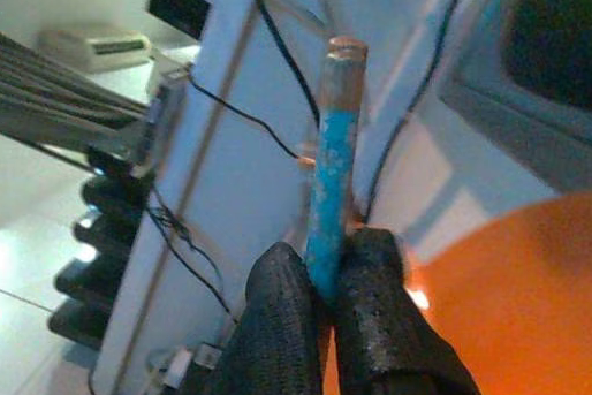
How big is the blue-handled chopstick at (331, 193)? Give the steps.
Physical span ≈ 4.8 cm
Opposite edges: (320, 295), (348, 39)
Apparent span = √((348 - 320)² + (295 - 39)²) = 258 px
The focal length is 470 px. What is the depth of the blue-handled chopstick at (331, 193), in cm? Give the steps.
Distance = focal length · physical span / apparent span = 470 · 4.8 / 258 = 8.7 cm
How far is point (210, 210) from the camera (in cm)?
55.5
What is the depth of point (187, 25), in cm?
52.9
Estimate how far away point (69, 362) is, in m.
0.78
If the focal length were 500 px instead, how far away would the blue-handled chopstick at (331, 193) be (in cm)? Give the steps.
Distance = focal length · physical span / apparent span = 500 · 4.8 / 258 = 9.3 cm
